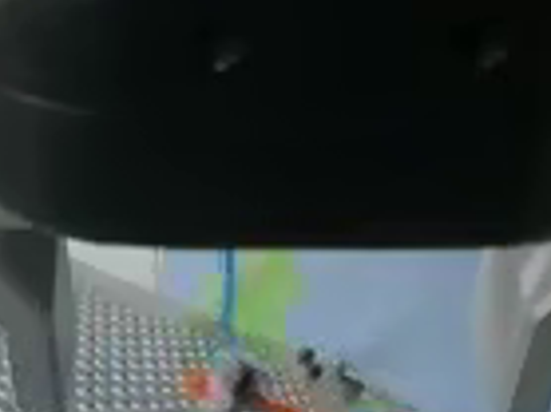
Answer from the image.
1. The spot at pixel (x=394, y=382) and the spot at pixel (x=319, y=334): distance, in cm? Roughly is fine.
8 centimeters.
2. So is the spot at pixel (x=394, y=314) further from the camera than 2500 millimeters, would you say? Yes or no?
No.
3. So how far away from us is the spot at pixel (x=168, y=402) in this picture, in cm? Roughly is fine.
64 centimeters.
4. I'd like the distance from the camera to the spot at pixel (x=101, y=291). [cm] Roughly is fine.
78 centimeters.
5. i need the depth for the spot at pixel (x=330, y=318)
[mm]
1065 millimeters.
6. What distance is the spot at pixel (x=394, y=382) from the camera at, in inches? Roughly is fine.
41 inches.
